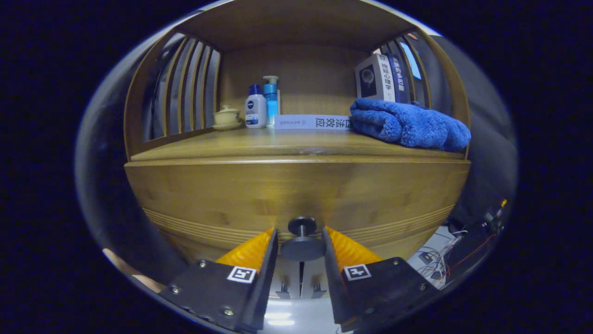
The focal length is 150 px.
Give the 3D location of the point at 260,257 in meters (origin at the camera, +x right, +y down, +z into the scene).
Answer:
(-0.029, 0.068, 0.089)

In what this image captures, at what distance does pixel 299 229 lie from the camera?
12.7cm

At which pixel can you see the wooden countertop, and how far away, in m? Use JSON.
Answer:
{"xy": [278, 146], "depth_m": 0.122}

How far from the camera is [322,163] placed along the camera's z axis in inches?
4.55

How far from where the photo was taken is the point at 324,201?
0.129 meters

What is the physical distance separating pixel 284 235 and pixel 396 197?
0.125 m

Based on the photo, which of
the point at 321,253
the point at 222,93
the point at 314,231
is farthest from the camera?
the point at 222,93

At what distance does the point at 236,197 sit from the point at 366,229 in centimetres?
14.2

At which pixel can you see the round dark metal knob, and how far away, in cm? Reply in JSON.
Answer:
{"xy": [302, 237], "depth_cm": 11.0}

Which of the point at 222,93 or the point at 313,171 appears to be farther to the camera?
the point at 222,93

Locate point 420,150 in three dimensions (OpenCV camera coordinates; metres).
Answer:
(0.133, -0.028, 0.128)

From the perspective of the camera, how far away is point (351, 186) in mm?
124

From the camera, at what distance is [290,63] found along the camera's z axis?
0.363 meters

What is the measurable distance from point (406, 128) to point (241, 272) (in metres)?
0.195

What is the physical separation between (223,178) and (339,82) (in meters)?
0.474

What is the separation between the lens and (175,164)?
0.111 m

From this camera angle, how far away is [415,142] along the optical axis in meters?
0.124

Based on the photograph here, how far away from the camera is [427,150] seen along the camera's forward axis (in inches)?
5.12

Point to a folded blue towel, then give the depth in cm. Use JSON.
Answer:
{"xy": [408, 125], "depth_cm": 12.1}

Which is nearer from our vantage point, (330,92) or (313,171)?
(313,171)
